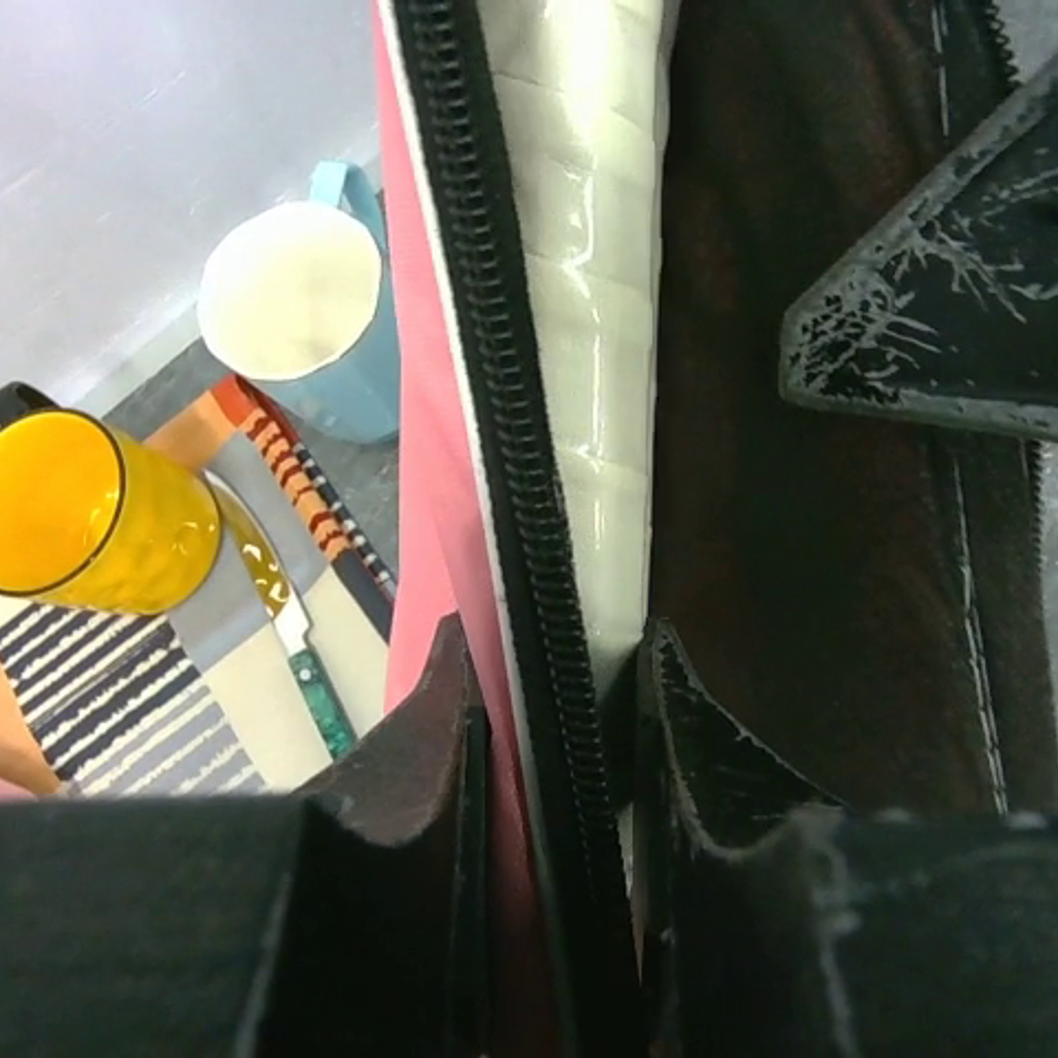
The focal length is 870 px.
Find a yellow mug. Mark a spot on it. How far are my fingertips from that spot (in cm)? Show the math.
Where the fingertips would meet: pixel (576, 640), depth ≈ 14.9 cm
Yellow mug: pixel (71, 516), depth ≈ 42.0 cm
Forward = object depth - fingertip depth = 42.0 - 14.9 = 27.1 cm
Right of the fingertips ≈ -25.0 cm
Down from the fingertips ≈ -2.6 cm
Distance = √(forward² + right² + down²) = √(27.1² + (-25.0)² + (-2.6)²) = 37.0 cm
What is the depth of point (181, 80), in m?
0.416
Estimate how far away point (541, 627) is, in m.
0.090
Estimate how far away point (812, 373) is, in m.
0.113
